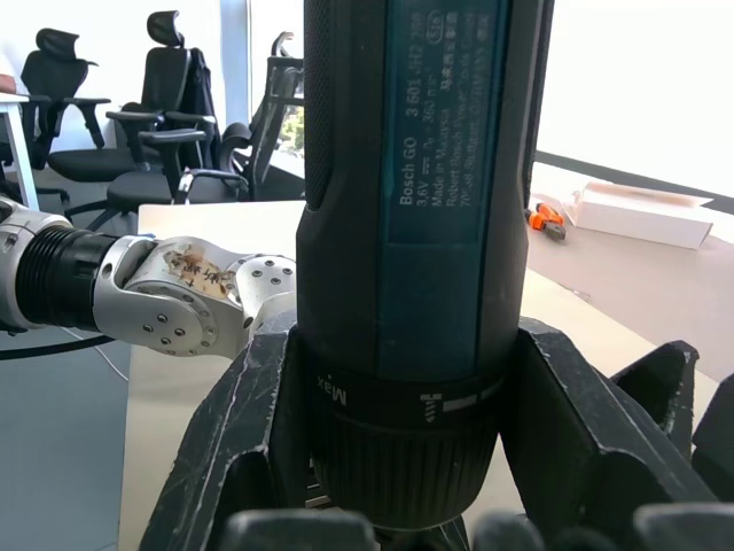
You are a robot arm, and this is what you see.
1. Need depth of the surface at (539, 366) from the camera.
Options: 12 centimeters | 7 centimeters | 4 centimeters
7 centimeters
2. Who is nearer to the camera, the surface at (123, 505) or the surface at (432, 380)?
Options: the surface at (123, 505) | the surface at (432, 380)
the surface at (432, 380)
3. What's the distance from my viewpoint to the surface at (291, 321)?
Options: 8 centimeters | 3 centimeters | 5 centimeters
8 centimeters
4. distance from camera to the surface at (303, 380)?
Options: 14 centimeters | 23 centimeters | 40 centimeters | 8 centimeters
8 centimeters
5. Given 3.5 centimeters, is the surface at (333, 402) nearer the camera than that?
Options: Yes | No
No
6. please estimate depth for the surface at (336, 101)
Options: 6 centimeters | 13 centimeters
6 centimeters
